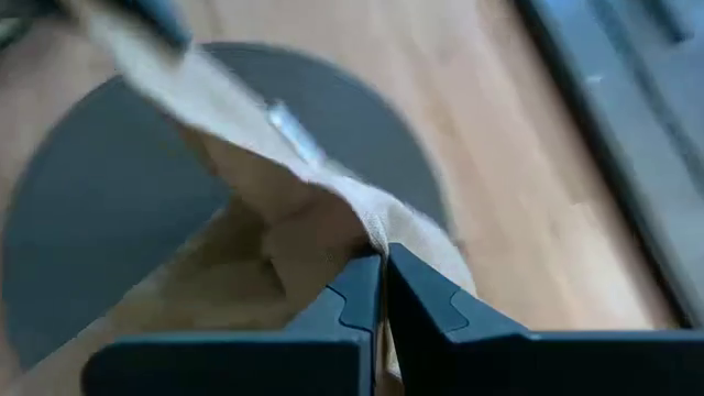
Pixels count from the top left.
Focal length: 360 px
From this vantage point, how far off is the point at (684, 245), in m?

0.414 meters

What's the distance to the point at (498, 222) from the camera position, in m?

0.366 meters

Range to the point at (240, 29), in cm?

36.3 centimeters

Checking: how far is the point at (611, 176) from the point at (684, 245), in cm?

12.0 centimeters

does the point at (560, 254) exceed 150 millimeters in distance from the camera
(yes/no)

yes

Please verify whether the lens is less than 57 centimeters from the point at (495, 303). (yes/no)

yes

